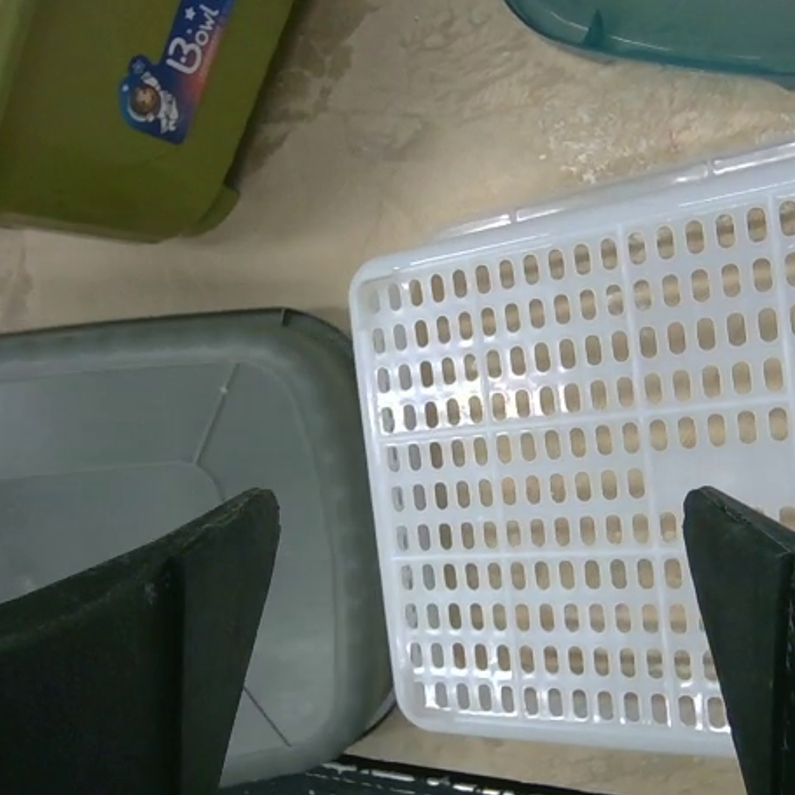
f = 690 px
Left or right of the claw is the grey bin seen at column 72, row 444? Confirmed: left.
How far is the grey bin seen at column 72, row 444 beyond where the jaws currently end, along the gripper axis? Estimated 168 mm.
